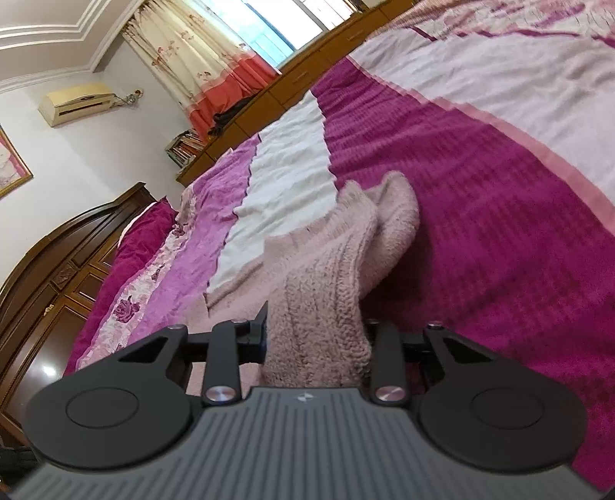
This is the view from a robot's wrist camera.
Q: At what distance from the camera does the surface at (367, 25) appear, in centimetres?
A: about 181.4 cm
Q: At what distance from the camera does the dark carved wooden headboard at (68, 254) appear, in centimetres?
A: about 122.8 cm
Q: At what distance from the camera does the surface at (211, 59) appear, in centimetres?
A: about 217.8 cm
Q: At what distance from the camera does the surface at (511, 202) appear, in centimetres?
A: about 14.7 cm
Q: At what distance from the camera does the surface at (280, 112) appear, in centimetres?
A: about 220.6 cm
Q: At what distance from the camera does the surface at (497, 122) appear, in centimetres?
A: about 20.0 cm
